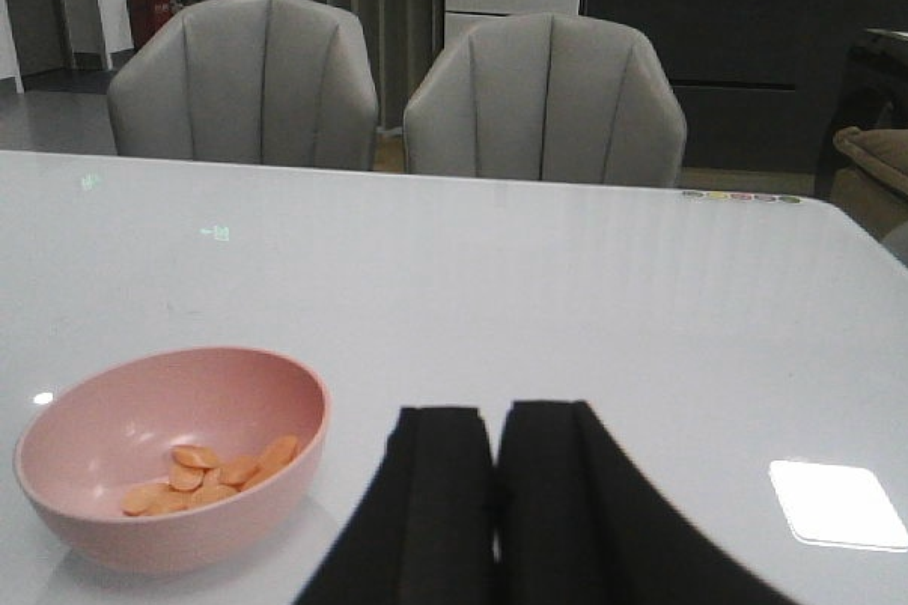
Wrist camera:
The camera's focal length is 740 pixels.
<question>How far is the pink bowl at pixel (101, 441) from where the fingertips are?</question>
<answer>about 11.8 inches</answer>
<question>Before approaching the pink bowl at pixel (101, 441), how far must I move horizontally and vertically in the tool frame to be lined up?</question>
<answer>left: 7.1 inches / down: 5.3 inches</answer>
